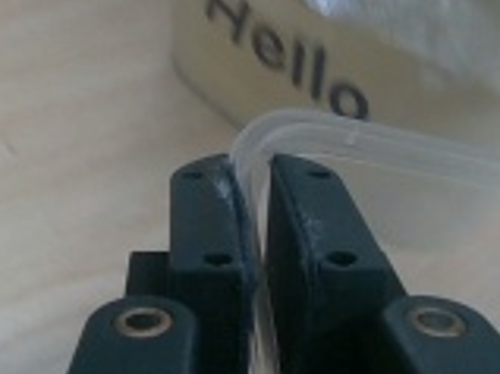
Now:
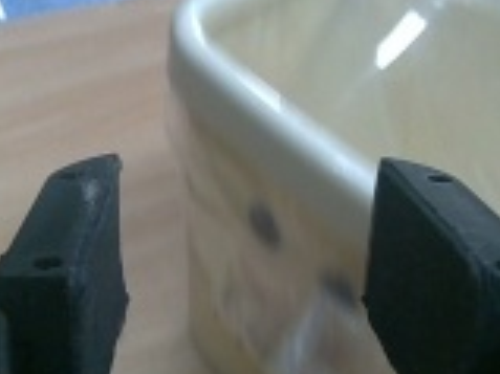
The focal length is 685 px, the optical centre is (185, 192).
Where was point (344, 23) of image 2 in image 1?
out of view
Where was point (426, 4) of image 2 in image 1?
out of view
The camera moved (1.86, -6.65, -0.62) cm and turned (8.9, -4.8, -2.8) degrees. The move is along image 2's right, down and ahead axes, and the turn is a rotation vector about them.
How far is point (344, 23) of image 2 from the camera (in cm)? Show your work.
Match in image 1: out of view, so can't triangulate
Estimated depth ≈ 25.2 cm
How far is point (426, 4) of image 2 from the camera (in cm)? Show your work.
Match in image 1: out of view, so can't triangulate
Estimated depth ≈ 25.3 cm
